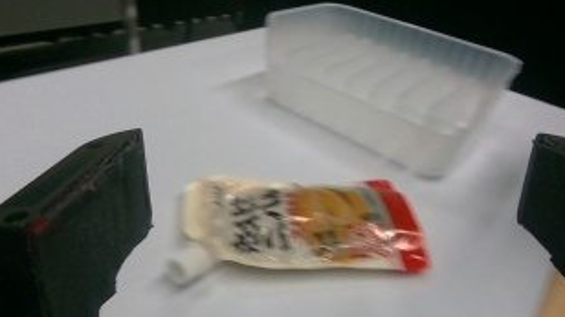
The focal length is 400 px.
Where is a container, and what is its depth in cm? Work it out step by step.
Location: (400, 85)
Opposite edges: (266, 52), (481, 120)
Span in the image = sqrt((481 - 266)^2 + (120 - 52)^2) = 225 px
True span: about 22.6 cm
Depth = focal length * true span / span in the image = 400 * 22.6 / 225 = 40.2 cm
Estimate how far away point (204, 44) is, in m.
0.579
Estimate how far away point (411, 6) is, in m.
1.039
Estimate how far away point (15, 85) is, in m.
0.410
